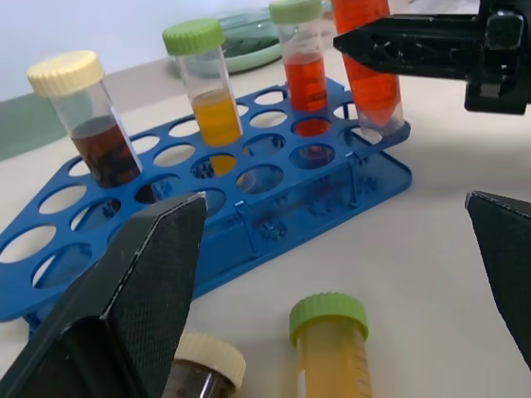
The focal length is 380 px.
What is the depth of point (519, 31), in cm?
15.8
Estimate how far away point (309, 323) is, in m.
0.156
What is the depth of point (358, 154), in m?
0.221
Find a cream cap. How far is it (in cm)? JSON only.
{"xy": [58, 77], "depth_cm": 18.5}
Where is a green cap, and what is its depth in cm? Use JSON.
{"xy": [196, 36], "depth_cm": 20.8}
